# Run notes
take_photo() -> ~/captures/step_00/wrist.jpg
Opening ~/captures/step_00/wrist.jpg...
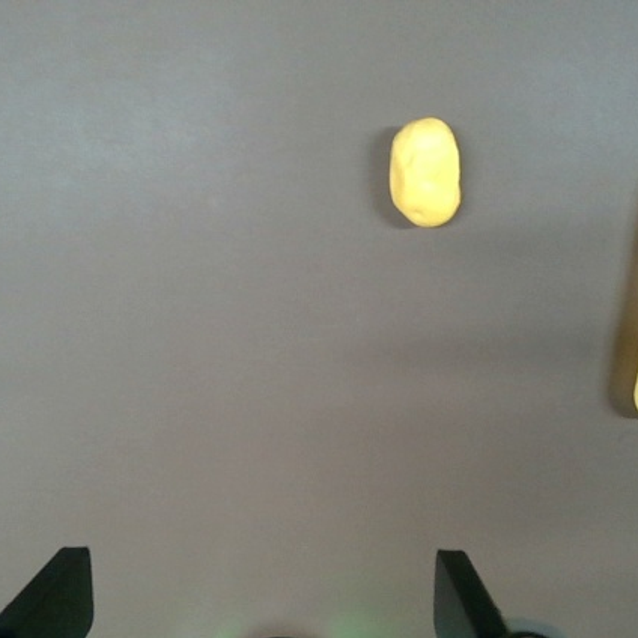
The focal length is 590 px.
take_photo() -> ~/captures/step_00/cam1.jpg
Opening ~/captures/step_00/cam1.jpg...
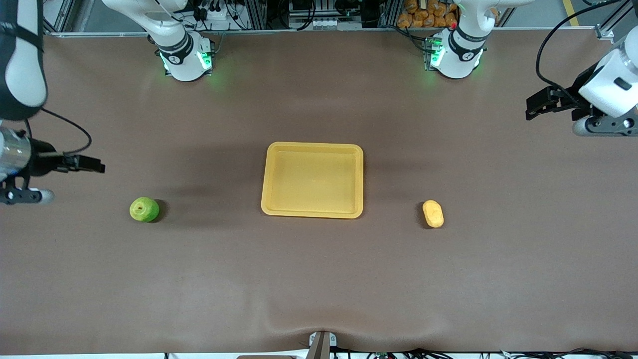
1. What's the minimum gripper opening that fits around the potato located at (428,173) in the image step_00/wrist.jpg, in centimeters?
6.1
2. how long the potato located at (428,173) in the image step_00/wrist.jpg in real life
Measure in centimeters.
9.1
